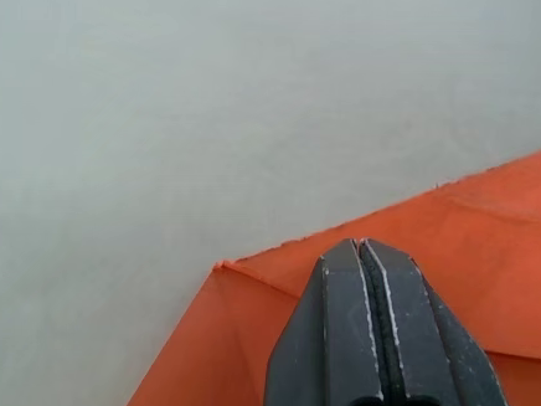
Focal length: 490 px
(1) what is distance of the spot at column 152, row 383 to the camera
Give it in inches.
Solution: 3.6 in
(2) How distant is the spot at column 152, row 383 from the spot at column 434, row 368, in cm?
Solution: 5.6 cm
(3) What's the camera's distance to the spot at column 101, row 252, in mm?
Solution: 115 mm
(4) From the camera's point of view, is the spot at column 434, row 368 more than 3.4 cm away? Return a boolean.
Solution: True
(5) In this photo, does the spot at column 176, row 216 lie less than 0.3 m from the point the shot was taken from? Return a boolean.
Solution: True
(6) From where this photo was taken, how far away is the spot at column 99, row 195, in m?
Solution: 0.127 m
